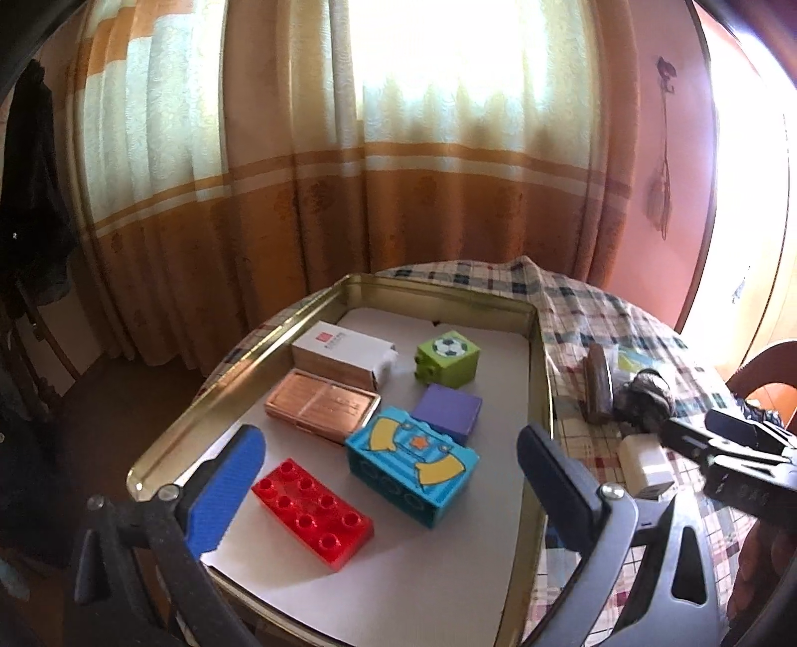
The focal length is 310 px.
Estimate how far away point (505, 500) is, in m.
0.153
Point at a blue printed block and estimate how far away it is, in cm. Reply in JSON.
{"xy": [414, 463], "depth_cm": 14.5}
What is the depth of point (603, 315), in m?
0.327
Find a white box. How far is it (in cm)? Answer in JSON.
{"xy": [344, 356], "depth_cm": 22.7}
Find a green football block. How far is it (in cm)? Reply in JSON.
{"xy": [449, 358], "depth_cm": 21.7}
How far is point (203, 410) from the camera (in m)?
0.161
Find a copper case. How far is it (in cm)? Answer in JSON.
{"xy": [322, 406], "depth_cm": 19.6}
